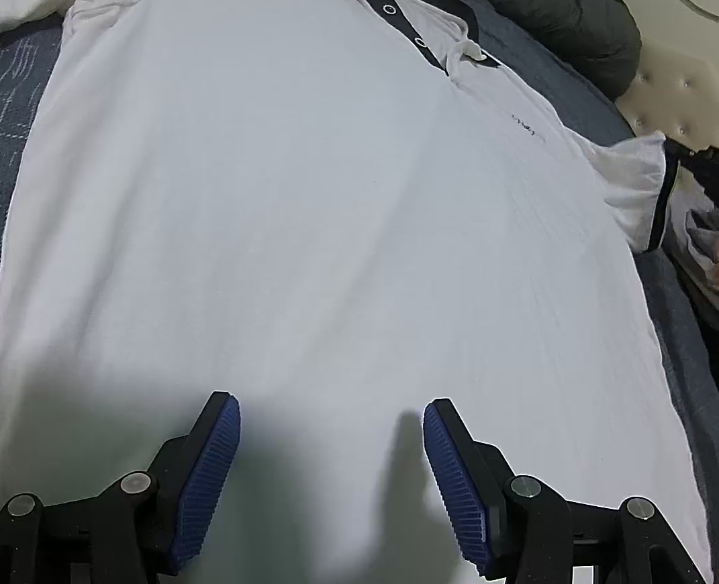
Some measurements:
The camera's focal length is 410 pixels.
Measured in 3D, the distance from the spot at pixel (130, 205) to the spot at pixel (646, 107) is 123.1 cm.
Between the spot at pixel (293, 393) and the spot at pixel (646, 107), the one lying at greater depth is the spot at pixel (646, 107).
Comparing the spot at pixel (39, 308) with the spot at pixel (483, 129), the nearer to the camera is the spot at pixel (39, 308).
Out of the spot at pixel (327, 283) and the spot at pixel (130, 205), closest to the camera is the spot at pixel (130, 205).
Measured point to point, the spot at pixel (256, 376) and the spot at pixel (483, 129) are 23.9 cm apart.
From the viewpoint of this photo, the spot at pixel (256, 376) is 10.6 cm away.
